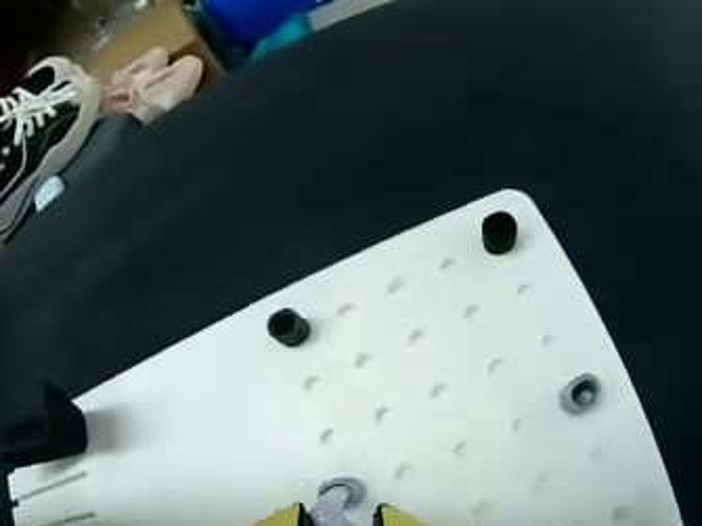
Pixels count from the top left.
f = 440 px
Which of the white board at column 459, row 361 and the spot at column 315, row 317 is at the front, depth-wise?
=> white board at column 459, row 361
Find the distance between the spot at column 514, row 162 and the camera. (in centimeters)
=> 17.3
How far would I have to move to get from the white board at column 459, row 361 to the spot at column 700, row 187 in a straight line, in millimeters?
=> 133
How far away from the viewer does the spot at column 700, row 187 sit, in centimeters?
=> 14.4
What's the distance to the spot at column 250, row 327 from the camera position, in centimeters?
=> 16.6
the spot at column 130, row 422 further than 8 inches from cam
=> Nope.
